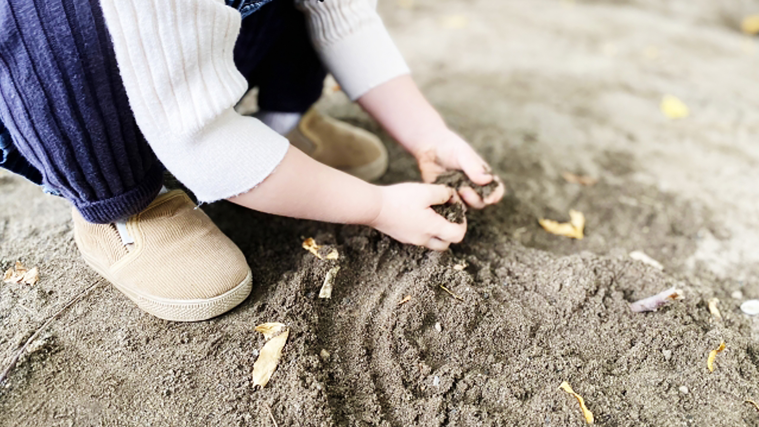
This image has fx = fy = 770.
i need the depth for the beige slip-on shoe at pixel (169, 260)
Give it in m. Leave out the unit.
0.575
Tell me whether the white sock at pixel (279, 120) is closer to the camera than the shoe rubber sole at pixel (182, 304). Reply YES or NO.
NO
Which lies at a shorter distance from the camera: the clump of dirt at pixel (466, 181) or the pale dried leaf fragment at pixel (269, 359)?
pale dried leaf fragment
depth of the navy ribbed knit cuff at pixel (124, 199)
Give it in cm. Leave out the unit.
55.6
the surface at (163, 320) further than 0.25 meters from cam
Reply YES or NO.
YES
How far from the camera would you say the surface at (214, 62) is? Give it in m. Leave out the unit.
0.519
